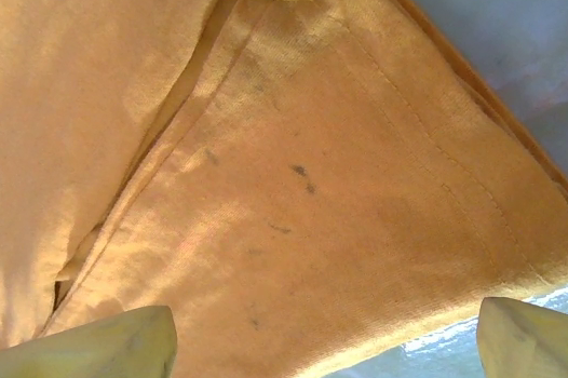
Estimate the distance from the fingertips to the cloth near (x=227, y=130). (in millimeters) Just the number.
72

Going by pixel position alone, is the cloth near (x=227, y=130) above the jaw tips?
yes

